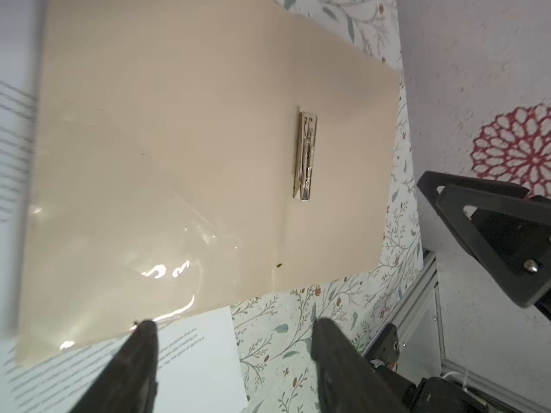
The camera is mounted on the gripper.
- True or false: from the camera, it is false that the metal clip is right of the tan card folder?
- False.
- Does the left side of the frame lie nearer to the tan card folder than the right side does?
- Yes.
